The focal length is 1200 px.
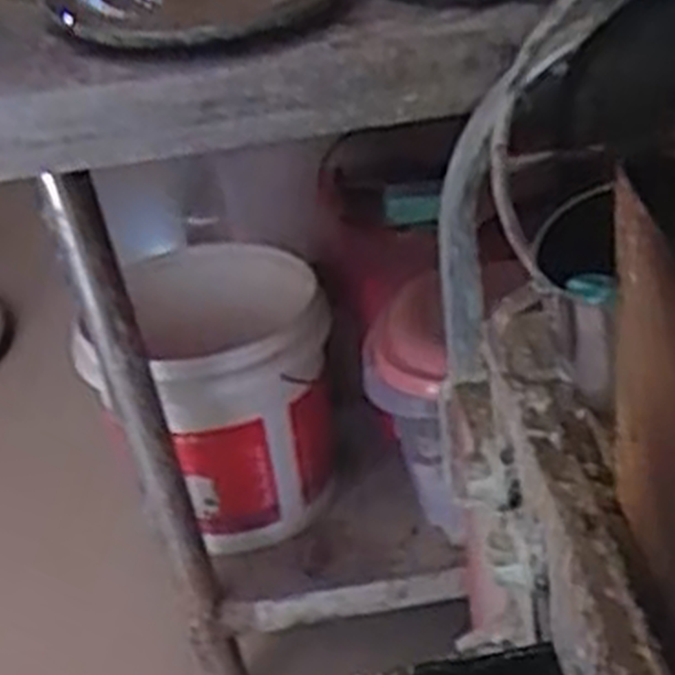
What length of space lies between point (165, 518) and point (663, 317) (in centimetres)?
74.1

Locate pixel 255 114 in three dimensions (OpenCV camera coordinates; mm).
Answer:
(-56, -155, 878)

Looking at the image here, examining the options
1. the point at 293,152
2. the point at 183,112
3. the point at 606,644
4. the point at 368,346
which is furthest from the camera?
the point at 293,152

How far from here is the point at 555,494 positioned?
65.8 cm

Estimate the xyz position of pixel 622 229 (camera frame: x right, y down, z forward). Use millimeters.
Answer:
(128, -49, 540)

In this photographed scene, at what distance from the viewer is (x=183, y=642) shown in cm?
126.6

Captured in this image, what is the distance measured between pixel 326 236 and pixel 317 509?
36.5 cm

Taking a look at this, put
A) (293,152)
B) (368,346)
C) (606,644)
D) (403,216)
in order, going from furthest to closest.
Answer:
(293,152), (403,216), (368,346), (606,644)

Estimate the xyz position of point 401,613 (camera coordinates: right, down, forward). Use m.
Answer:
(0.068, 0.297, 1.273)

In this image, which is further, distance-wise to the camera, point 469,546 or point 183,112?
point 469,546

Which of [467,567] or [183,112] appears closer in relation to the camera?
[183,112]

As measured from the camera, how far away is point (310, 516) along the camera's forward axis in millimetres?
1287

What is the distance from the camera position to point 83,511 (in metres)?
1.257

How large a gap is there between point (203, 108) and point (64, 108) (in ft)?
0.302

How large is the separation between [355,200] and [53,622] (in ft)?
1.915

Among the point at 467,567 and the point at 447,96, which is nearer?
the point at 447,96

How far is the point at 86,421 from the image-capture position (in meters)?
1.240

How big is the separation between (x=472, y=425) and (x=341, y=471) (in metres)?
0.499

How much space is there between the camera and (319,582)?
124.7 centimetres

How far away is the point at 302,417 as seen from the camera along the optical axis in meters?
1.288

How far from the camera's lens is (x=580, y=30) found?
81.5cm

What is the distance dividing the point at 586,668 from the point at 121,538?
29.03 inches

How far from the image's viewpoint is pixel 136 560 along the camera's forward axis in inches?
49.24
